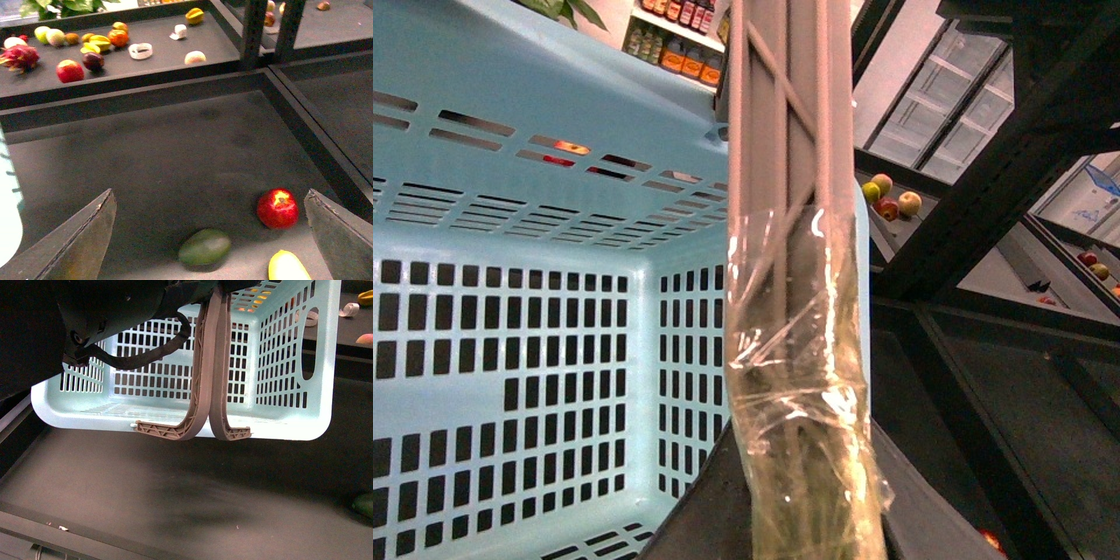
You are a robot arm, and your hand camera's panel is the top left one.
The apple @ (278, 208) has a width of 3.0in.
